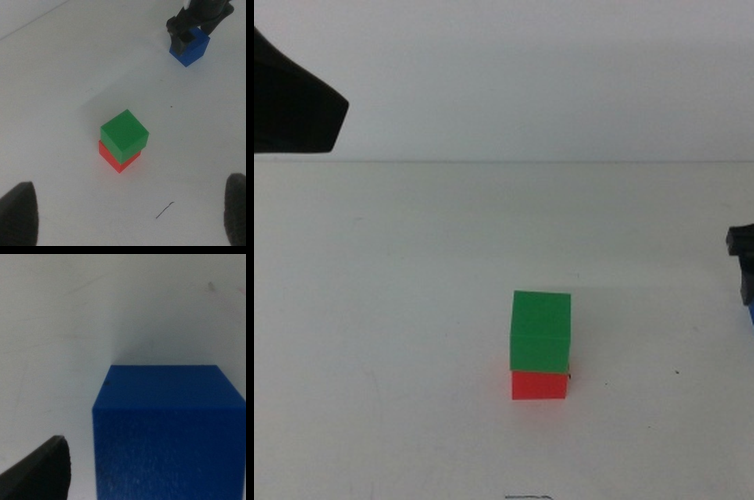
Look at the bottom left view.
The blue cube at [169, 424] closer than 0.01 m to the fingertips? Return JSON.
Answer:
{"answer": false}
